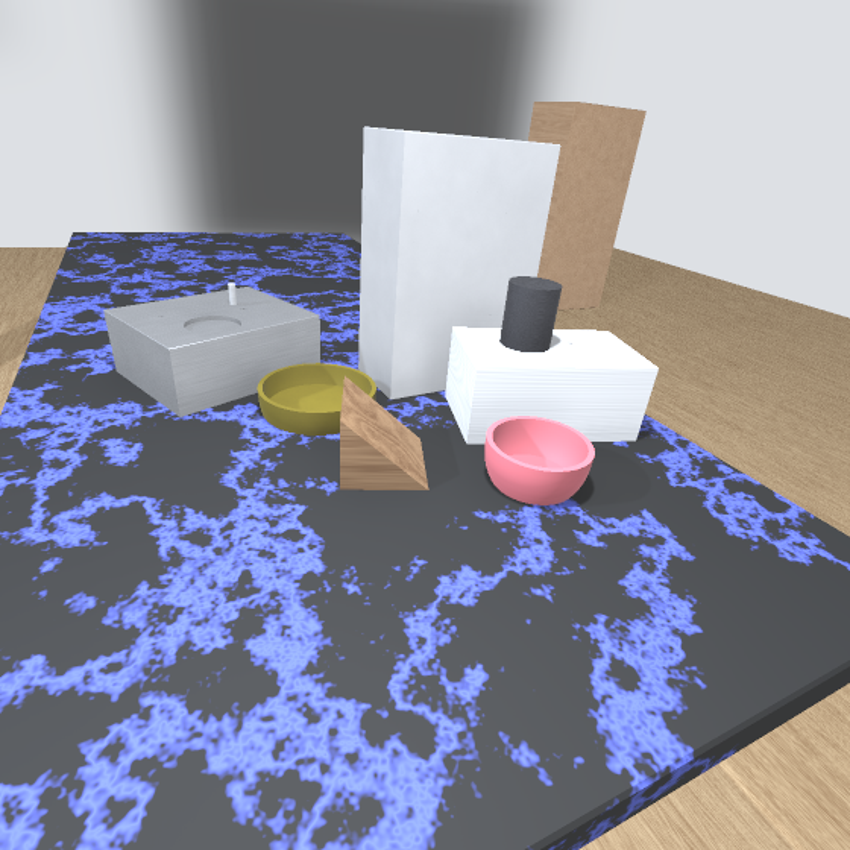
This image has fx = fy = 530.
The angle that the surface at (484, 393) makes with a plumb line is 0°.
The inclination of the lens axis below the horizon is 29°.
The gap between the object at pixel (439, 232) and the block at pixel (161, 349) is 4 cm.
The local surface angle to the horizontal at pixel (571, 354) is 0°.
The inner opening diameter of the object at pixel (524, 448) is 7 cm.
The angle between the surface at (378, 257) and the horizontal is 90°.
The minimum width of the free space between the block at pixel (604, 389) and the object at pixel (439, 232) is 1 cm.
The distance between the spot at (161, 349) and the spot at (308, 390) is 14 cm.
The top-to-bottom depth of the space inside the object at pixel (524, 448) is 3 cm.
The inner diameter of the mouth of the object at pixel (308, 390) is 10 cm.
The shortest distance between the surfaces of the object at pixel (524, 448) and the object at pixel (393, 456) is 5 cm.
